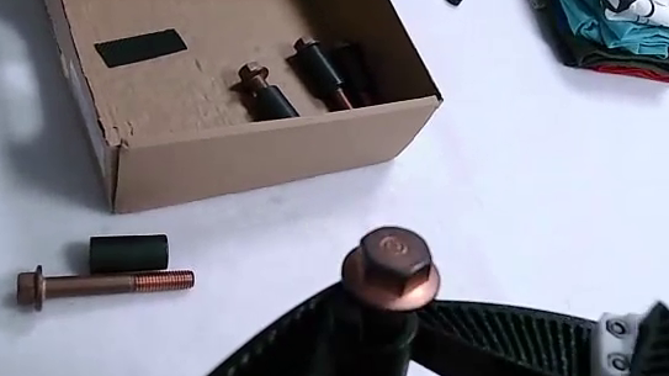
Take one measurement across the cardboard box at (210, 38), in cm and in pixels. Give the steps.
Real size ≈ 19.7 cm
Edges: (65, 69), (388, 2)
Size in the image = sqrt((388 - 65)^2 + (69 - 2)^2) = 330 px
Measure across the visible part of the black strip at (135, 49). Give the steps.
Real size ≈ 5.0 cm
Edges: (101, 56), (183, 40)
Size in the image = sqrt((183 - 101)^2 + (56 - 40)^2) = 84 px
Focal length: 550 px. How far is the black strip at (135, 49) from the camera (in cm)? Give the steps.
Depth = focal length * real size / size in the image = 550 * 5.0 / 84 = 32.7 cm
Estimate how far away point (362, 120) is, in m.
0.314
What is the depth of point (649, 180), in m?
0.519
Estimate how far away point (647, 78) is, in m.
0.618
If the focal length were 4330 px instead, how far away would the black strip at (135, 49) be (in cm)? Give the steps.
Depth = focal length * real size / size in the image = 4330 * 5.0 / 84 = 257.7 cm
